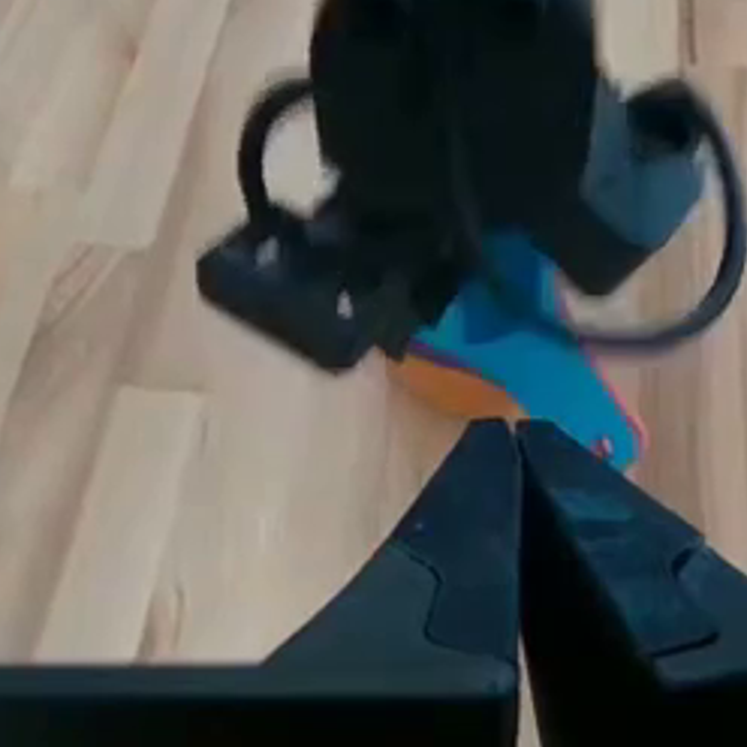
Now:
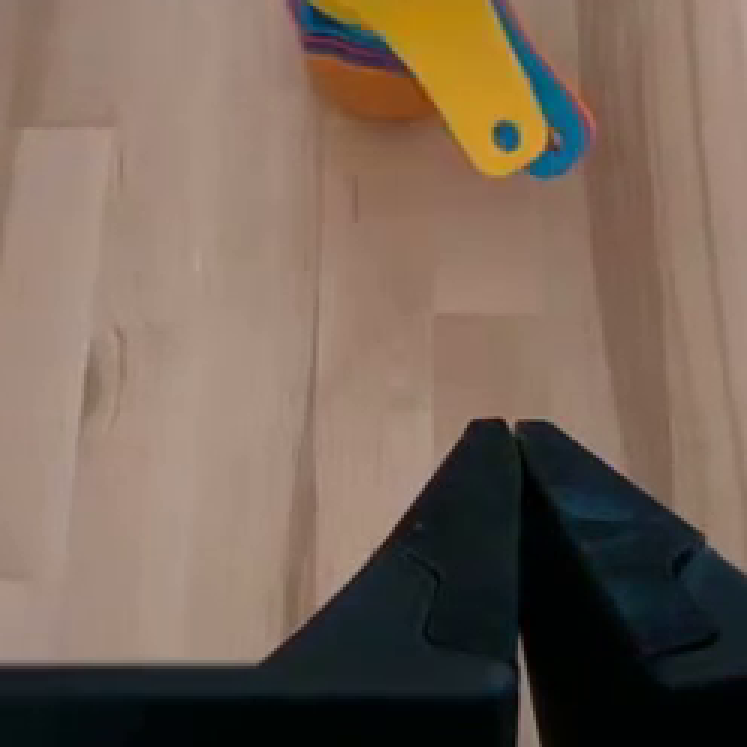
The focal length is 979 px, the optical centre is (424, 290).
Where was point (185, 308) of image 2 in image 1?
[246, 573]
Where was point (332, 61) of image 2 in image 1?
[417, 361]
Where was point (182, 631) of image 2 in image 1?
out of view
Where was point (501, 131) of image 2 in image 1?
hidden
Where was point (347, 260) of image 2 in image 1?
hidden
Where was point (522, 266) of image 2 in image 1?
hidden
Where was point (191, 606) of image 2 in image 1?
out of view
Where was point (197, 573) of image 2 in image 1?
out of view
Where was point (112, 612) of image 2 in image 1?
out of view
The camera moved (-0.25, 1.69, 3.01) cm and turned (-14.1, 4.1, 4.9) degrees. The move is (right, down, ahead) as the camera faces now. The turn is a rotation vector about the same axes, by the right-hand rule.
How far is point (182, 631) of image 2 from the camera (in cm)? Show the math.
Same point in image 1: out of view, so can't triangulate
Depth by eye ≈ 35.8 cm
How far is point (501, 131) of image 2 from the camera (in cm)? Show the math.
Same point in image 1: hidden, so can't triangulate
Depth by eye ≈ 33.2 cm
